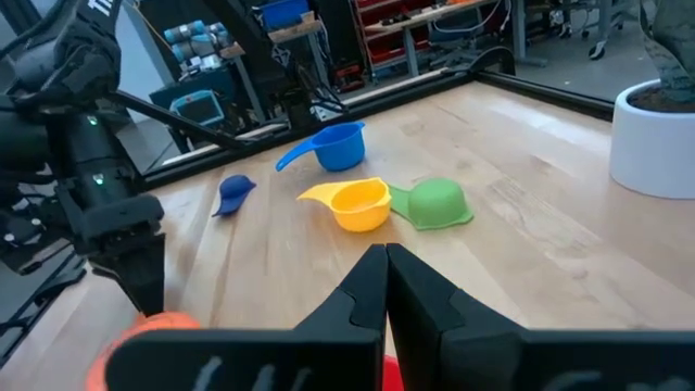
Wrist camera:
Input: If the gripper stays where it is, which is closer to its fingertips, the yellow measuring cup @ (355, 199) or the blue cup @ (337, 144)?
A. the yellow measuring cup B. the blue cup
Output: A. the yellow measuring cup
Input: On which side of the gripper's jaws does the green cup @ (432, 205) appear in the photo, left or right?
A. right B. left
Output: A. right
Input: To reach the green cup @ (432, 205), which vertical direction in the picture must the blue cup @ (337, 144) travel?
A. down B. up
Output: A. down
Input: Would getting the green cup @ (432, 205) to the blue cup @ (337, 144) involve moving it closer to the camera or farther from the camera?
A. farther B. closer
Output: A. farther
